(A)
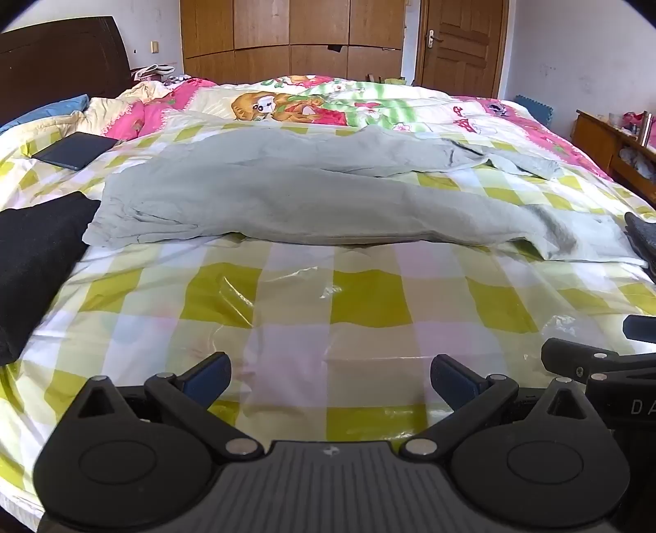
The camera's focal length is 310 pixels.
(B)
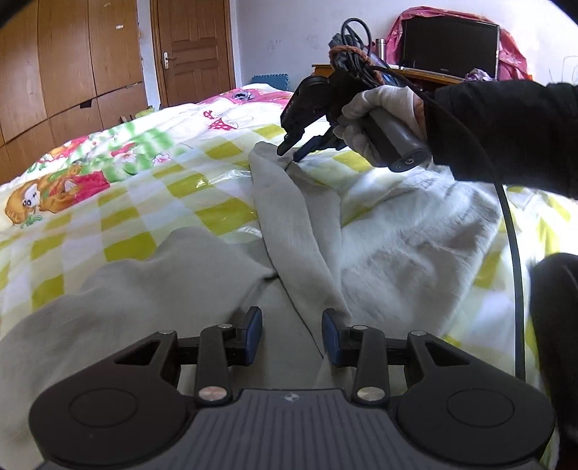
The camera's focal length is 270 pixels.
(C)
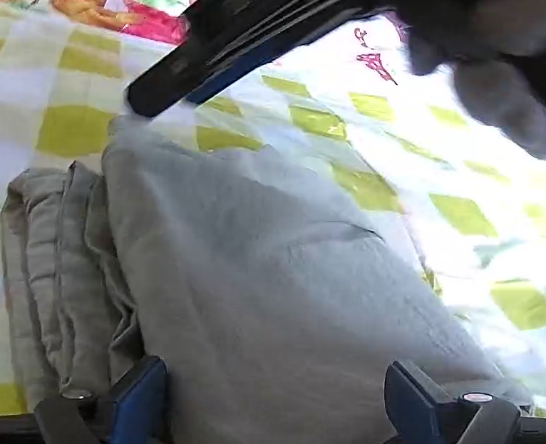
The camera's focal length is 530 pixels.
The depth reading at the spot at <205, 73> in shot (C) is 178 millimeters.
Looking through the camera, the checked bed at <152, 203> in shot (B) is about 326 millimeters away.
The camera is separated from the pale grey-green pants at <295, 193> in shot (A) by 310 millimeters.
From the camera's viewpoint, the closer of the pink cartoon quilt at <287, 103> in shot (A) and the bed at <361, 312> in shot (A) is the bed.
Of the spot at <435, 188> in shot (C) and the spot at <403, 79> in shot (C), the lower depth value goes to the spot at <435, 188> in shot (C).
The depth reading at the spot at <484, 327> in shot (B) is 145 millimeters.
